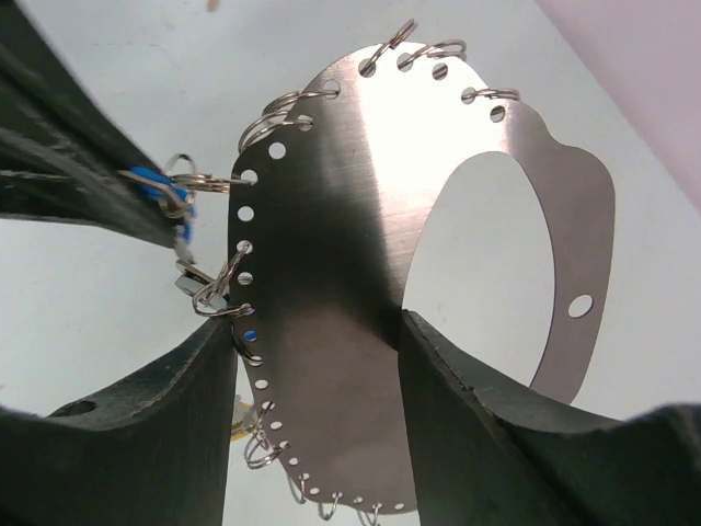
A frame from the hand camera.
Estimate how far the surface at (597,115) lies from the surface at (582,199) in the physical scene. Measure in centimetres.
49.3
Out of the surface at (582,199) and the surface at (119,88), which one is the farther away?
surface at (119,88)
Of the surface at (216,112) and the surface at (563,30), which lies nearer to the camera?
surface at (216,112)
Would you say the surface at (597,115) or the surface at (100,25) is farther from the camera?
surface at (597,115)
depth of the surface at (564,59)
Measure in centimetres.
55.6
